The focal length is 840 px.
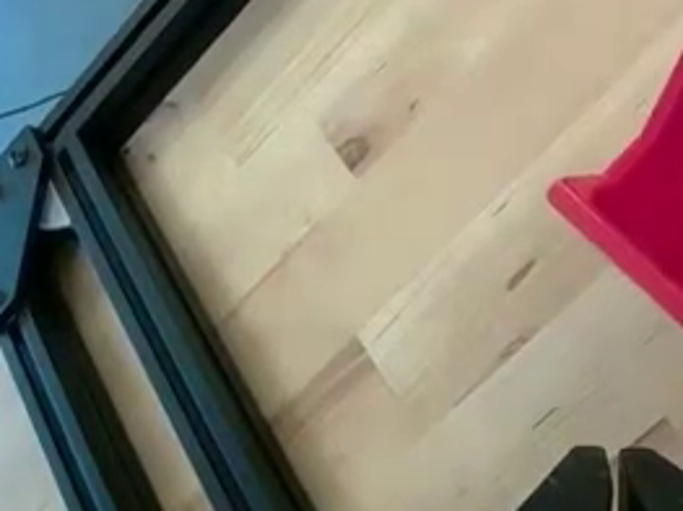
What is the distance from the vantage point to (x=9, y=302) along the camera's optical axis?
1.294ft

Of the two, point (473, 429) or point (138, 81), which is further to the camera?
point (138, 81)

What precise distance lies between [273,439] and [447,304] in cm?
8.2

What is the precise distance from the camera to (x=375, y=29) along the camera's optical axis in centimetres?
32.9

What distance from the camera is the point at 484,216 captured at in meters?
0.277

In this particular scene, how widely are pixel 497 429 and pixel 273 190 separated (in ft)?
0.443

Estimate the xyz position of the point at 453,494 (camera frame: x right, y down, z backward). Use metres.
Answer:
(0.034, 0.075, -0.258)

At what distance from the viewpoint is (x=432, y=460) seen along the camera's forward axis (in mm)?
265

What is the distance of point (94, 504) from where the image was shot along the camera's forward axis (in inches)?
13.37

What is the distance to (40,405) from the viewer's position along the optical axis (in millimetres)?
371

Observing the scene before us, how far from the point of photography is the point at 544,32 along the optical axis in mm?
281

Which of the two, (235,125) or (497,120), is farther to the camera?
(235,125)

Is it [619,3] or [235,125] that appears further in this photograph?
[235,125]

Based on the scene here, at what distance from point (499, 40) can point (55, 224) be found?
0.207 m

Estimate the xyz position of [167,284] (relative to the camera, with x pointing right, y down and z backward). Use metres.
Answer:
(-0.064, 0.012, -0.347)

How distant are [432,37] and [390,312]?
3.96 inches

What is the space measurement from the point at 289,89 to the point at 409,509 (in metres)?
0.171

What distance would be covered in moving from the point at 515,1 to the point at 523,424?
0.474 feet

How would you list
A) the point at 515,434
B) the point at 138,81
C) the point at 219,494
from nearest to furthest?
the point at 515,434 < the point at 219,494 < the point at 138,81

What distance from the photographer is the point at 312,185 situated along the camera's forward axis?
32.7 centimetres

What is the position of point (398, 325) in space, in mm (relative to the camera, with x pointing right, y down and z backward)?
(20, 24, -287)

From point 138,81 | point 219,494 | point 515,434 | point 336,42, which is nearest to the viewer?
point 515,434

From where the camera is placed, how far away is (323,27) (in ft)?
1.133
